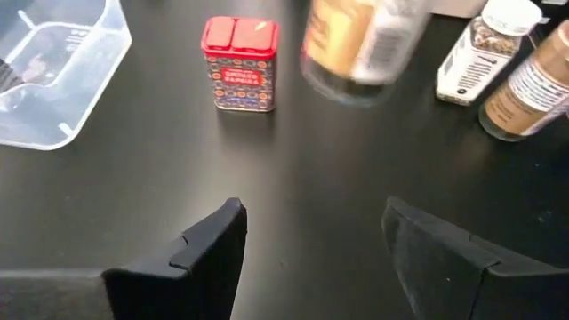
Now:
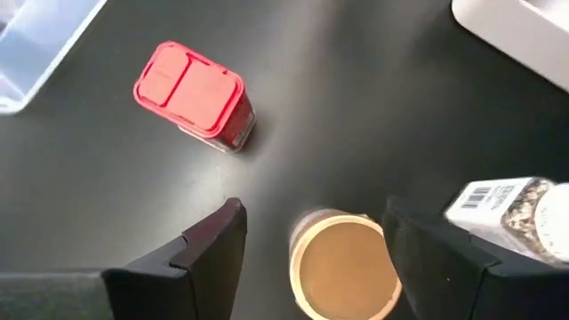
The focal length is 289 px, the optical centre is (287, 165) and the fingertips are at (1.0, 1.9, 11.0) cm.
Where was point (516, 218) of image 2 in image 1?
[478, 37]
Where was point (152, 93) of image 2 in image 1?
[217, 41]
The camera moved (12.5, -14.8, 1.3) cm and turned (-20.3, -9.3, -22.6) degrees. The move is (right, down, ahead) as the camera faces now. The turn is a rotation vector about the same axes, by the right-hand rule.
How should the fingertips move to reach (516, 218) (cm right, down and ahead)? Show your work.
In image 1: (478, 37)
Lens distortion: small
With the camera's turn undone = (478, 37) rotated by (20.3, 9.3, 22.6) degrees = (687, -7)
Disparity in y = -7 − 218 = -225 px
Pixels from centre = -7 − 165 = -172 px
Depth = (focal length × move down − pixels from centre × move ahead) / disparity = (289 × (-14.8) − (-172) × 1.3) / (-225) = (-4277.2 − (-223.6)) / (-225) = -4053.6 / (-225) = 18.0 cm
Right of the camera ≈ 14.5 cm
Down from the camera ≈ 3.4 cm
Offset = (right, down, depth) − fingertips = (14.5, 3.4, 18.0) − (1.0, 1.9, 11.0) = (13.5, 1.5, 7.0) cm
Would closing now pinch that exact spot? no
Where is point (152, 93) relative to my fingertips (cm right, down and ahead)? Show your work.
In image 1: (217, 41)
Lens distortion: small
With the camera's turn undone = (217, 41) rotated by (20.3, 9.3, 22.6) degrees = (342, -118)
Disparity in y = -118 − 93 = -211 px
Pixels from centre = -118 − 165 = -283 px
Depth = (focal length × move down − pixels from centre × move ahead) / disparity = (289 × (-14.8) − (-283) × 1.3) / (-211) = (-4277.2 − (-367.9)) / (-211) = -3909.3 / (-211) = 18.5 cm
Right of the camera = (x − centre x) × depth / focal length = (152 − 287) × 18.5 / 289 = -8.6 cm
Down from the camera = (y − centre y) × depth / focal length = (93 − 165) × 18.5 / 289 = -4.6 cm
Offset = (right, down, depth) − fingertips = (-8.6, -4.6, 18.5) − (1.0, 1.9, 11.0) = (-9.6, -6.5, 7.5) cm
Would closing now pinch that exact spot? no
